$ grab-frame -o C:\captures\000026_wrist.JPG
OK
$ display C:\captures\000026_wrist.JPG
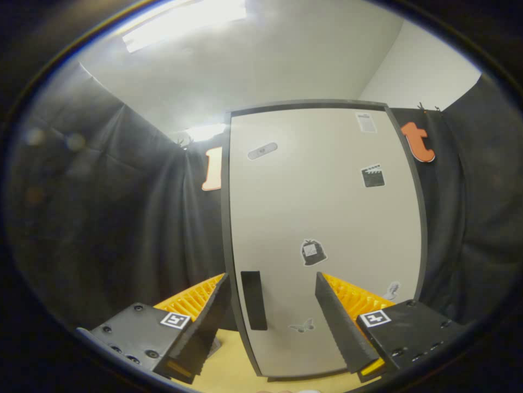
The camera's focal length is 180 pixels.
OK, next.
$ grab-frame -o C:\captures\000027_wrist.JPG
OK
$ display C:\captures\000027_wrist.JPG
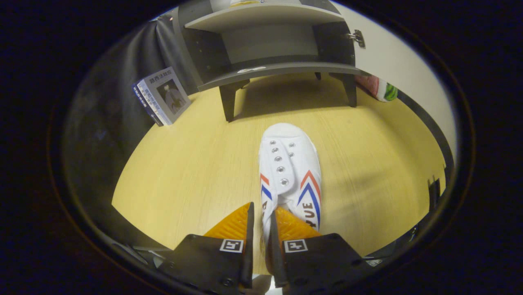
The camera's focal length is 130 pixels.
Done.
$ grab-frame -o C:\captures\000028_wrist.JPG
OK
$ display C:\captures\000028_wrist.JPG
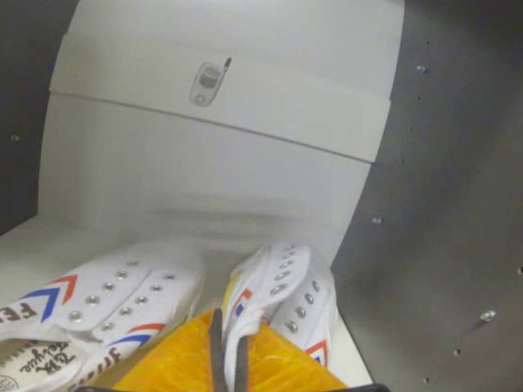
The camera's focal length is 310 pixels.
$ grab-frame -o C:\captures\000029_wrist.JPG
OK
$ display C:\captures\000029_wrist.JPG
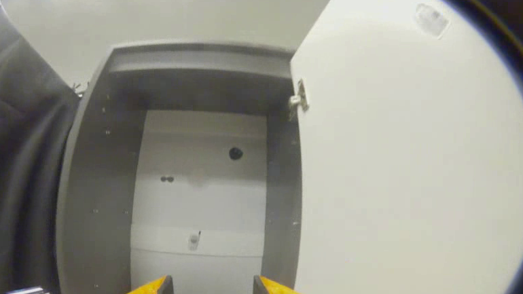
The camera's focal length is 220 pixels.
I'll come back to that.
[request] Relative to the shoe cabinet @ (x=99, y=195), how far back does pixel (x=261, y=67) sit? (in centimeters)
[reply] Around 8.5 centimetres deeper.
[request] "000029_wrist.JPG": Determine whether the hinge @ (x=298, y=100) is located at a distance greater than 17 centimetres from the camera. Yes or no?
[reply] Yes
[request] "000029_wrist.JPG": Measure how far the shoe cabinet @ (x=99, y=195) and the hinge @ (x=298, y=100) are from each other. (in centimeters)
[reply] ~38.1 centimetres
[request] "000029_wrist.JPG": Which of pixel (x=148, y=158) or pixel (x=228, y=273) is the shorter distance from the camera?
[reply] Pixel (x=228, y=273) is closest.
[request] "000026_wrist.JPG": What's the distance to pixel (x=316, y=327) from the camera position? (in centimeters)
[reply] About 20.1 centimetres.
